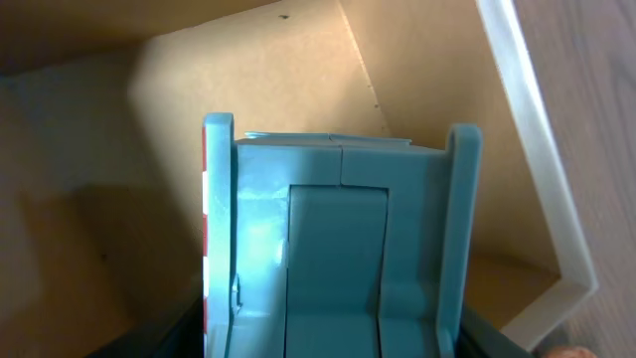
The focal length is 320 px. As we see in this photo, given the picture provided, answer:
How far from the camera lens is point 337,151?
0.213 ft

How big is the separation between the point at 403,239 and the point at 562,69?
296 mm

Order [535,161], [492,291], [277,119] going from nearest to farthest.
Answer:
[535,161] < [492,291] < [277,119]

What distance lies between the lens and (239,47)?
182 mm

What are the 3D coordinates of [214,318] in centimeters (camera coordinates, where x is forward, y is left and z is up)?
(6.6, 2.1, -2.9)

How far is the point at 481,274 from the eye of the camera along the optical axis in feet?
0.542

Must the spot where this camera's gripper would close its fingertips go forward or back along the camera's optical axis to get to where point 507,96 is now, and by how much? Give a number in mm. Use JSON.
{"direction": "forward", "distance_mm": 32}

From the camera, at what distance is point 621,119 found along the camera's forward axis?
296 millimetres

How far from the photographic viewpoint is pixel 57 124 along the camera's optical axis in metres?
0.154

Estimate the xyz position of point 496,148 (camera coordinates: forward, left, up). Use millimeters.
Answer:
(140, -79, 13)

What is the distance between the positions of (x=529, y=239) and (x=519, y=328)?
0.039 metres

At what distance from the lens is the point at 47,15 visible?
11.9 cm

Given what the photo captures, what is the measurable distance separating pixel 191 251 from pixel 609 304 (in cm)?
36.9

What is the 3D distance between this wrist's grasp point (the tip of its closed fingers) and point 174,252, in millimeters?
108

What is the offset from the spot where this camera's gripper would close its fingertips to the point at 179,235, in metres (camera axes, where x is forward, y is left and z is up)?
(0.078, 0.073, 0.004)

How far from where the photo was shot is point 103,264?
0.161 meters

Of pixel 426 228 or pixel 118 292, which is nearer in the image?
pixel 426 228

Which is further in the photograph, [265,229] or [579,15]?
[579,15]

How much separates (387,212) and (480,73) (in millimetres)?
98

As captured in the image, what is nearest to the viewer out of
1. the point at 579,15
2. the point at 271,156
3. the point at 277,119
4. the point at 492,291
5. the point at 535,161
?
the point at 271,156

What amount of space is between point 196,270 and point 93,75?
11.2 centimetres

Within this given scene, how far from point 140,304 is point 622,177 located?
0.407m

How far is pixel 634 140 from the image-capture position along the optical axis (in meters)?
0.303

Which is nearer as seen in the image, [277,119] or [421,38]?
[421,38]

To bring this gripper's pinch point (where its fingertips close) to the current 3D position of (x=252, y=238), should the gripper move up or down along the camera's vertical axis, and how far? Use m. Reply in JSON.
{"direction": "up", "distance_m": 0.022}

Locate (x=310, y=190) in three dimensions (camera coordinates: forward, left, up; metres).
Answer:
(0.066, 0.001, -0.003)

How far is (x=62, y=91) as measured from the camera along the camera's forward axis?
0.505ft
